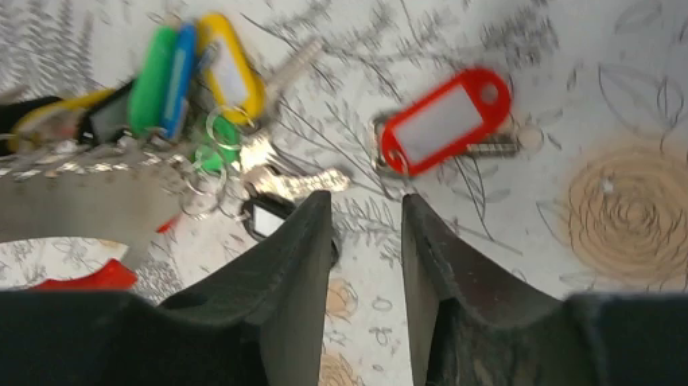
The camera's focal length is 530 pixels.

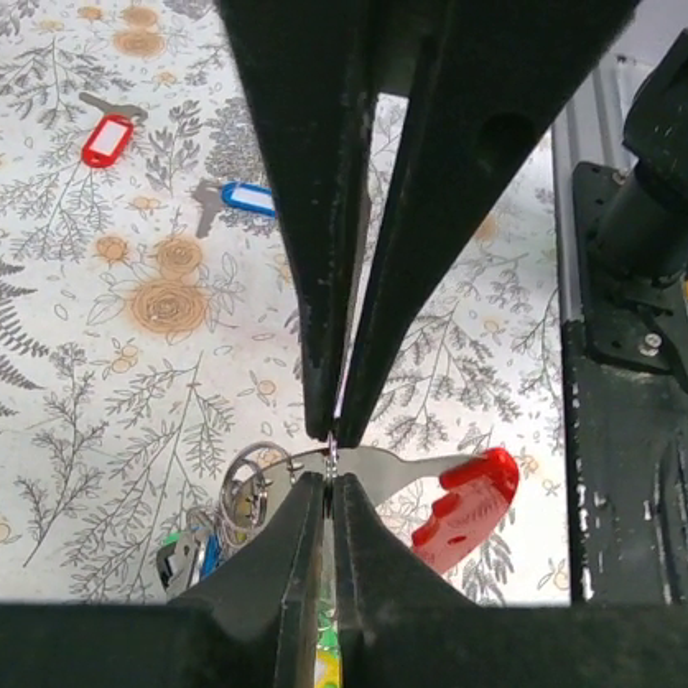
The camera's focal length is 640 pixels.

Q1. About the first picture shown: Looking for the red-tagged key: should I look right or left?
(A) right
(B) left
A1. (A) right

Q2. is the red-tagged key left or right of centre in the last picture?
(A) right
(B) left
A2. (B) left

